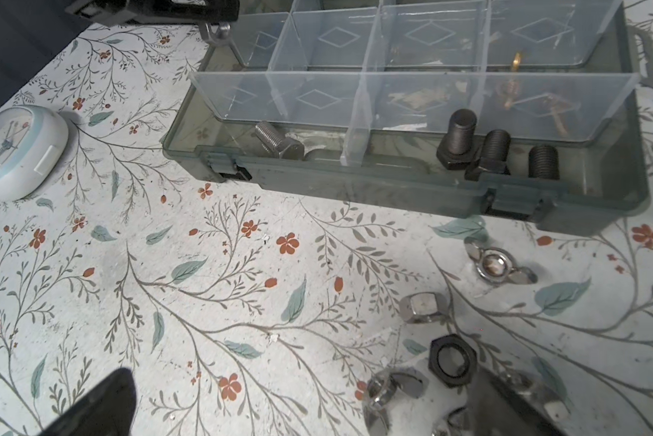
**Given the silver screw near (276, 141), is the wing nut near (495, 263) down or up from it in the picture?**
down

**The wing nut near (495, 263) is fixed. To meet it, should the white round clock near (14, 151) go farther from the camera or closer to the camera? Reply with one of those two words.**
closer

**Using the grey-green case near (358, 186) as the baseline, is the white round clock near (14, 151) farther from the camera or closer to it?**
farther

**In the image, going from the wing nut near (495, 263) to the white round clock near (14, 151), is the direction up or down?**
up

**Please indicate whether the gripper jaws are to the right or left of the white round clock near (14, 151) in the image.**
right

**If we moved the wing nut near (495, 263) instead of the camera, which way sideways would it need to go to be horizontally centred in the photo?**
left

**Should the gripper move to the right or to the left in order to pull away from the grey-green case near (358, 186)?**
left

